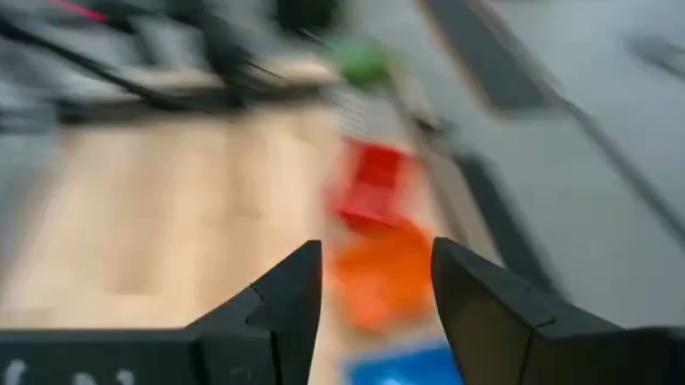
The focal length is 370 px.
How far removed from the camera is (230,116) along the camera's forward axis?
78.5 centimetres

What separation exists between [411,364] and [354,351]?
0.259ft

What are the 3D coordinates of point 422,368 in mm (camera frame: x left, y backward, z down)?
(-106, -476, 232)

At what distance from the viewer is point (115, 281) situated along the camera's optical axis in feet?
1.739

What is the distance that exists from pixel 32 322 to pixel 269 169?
1.366 ft

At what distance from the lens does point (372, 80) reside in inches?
29.68

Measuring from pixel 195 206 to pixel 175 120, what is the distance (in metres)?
0.240

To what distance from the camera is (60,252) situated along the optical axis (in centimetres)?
54.7

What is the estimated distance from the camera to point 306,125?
2.609 ft

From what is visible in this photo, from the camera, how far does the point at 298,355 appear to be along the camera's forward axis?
0.078 m

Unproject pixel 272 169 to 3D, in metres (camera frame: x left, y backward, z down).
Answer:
(0.136, -0.704, -0.044)

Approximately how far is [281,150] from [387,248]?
0.981ft

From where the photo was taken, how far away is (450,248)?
0.095 meters

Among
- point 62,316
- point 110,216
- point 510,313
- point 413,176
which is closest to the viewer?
point 510,313

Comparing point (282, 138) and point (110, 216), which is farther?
point (282, 138)

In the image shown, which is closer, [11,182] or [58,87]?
[11,182]

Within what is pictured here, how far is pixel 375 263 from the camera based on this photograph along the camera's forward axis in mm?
590

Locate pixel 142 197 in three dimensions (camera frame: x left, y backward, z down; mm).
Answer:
(351, -629, 8)

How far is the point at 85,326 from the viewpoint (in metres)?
0.485

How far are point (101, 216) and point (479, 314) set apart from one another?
67.7 cm

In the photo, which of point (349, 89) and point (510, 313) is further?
point (349, 89)

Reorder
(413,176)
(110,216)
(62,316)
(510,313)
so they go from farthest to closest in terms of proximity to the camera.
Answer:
(413,176)
(110,216)
(62,316)
(510,313)
